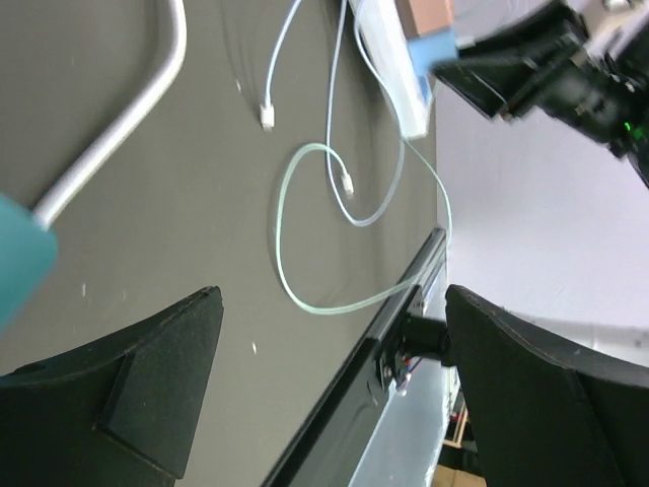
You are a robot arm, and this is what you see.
- the spot at (381,23) distance from lens: 34.8 centimetres.
- nearest pick (the spot at (441,107), the spot at (30,379)): The spot at (30,379).
- the spot at (202,330) camera distance: 12.7 centimetres.
- the spot at (477,338) camera distance: 11.4 centimetres.
- farther target (the spot at (40,231), the spot at (314,451)): The spot at (314,451).
